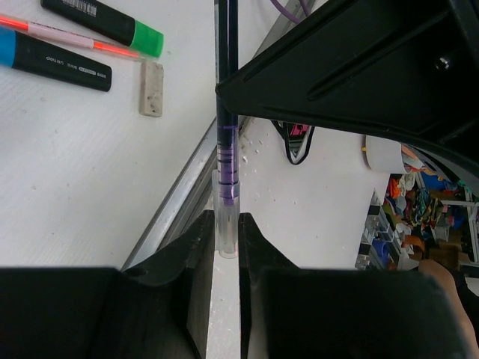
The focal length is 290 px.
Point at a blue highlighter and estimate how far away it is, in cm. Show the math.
Pixel: (27, 54)
Edge pixels: (48, 77), (58, 47)
Apparent size = sqrt((58 - 48)^2 + (77 - 47)^2) = 32 px
Actual size ≈ 2.5 cm
Distance from the camera = focal length * actual size / apparent size = 290 * 2.5 / 32 = 22.7 cm
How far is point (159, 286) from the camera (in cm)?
4.7
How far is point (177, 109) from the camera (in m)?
0.33
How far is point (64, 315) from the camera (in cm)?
3.1
